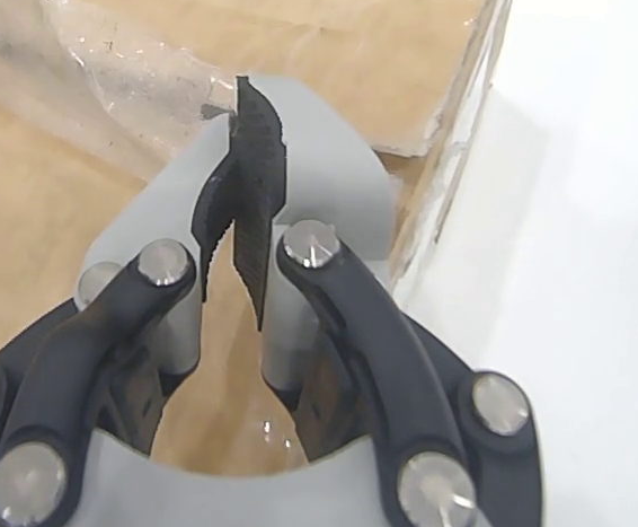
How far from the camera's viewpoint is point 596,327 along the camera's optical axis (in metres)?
0.29

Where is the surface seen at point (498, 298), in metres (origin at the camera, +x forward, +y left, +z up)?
(0.304, -0.090, -0.017)

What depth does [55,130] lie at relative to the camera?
0.596 ft

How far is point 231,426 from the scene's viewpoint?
162 millimetres

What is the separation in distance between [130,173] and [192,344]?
10.0 cm

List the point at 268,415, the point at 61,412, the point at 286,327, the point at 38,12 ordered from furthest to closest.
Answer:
the point at 38,12, the point at 268,415, the point at 286,327, the point at 61,412

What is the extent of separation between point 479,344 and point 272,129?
0.744 feet

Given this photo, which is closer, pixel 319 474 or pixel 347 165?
pixel 319 474

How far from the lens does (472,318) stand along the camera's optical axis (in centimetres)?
30.5

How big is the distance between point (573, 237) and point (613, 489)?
0.375 ft

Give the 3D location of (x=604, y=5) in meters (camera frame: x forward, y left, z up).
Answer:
(0.314, -0.172, 0.151)

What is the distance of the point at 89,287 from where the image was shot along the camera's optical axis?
0.272ft

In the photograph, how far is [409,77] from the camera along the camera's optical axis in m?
0.15

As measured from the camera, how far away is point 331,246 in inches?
3.48

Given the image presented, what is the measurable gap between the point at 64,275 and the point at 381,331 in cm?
12.7

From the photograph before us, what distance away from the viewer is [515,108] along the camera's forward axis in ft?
1.04

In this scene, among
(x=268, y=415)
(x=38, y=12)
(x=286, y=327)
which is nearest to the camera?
(x=286, y=327)

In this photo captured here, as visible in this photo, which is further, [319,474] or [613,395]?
[613,395]

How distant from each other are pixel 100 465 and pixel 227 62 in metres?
0.14

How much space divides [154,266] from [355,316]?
0.03 m

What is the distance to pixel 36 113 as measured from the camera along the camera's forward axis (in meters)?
0.18

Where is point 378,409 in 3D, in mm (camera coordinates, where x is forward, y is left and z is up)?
(74, -7, -17)

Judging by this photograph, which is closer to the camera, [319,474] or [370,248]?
[319,474]
